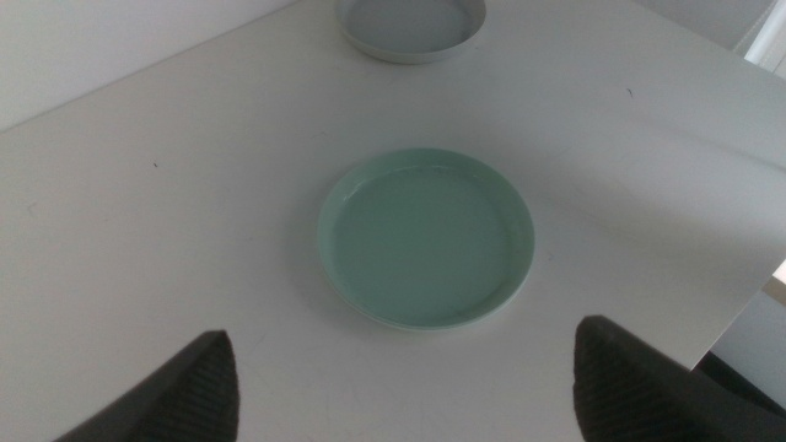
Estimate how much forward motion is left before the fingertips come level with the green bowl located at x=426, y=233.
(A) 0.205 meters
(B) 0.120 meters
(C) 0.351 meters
(C) 0.351 meters
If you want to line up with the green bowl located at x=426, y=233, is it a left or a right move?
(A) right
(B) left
(A) right
